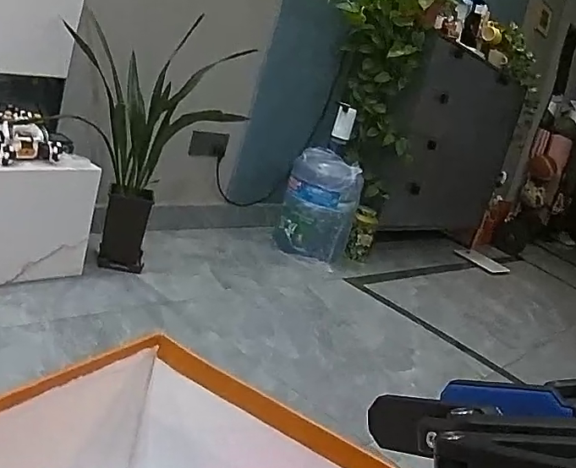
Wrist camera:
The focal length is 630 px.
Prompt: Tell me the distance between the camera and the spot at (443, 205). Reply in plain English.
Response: About 2.93 m from the camera.

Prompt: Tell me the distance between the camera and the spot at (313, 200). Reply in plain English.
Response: About 2.20 m from the camera.

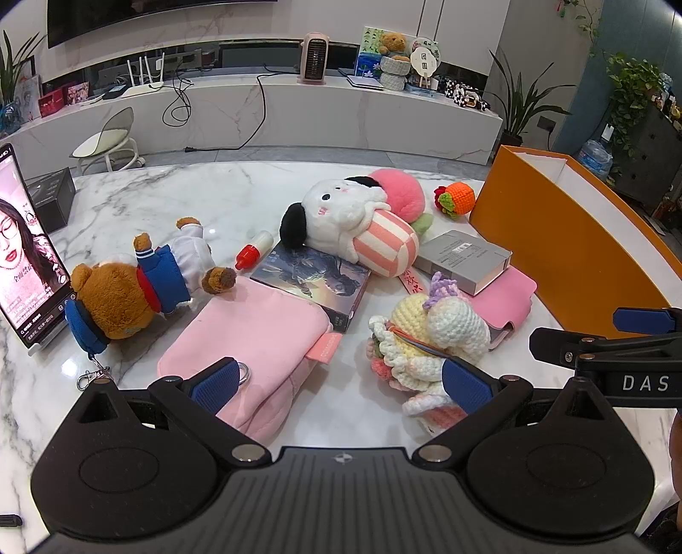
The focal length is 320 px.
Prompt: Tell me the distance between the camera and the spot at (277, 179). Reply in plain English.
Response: About 0.40 m from the camera.

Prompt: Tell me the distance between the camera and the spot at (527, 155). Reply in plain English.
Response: About 0.35 m from the camera.

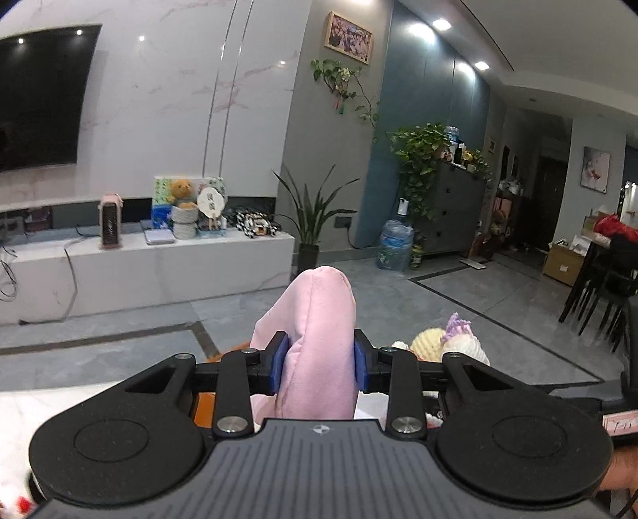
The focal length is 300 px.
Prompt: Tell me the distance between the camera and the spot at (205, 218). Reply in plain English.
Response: About 1.45 m from the camera.

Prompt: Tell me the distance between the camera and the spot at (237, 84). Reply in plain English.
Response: About 1.37 m from the camera.

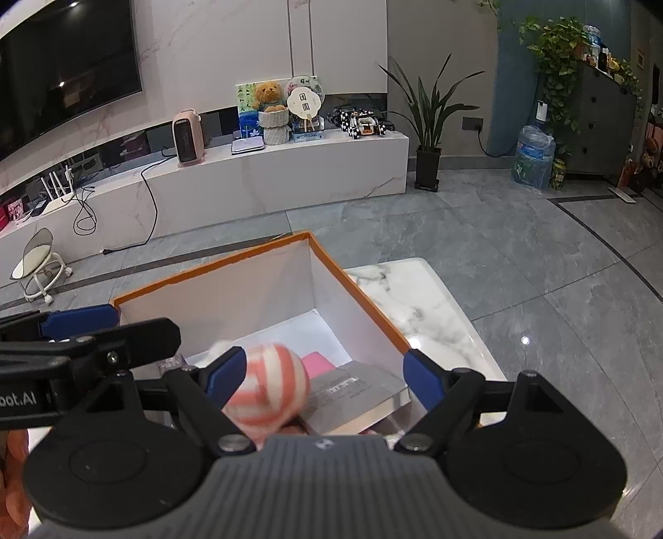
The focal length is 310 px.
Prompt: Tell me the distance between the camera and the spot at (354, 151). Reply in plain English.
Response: About 1.30 m from the camera.

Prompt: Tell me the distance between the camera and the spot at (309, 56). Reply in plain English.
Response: About 1.18 m from the camera.

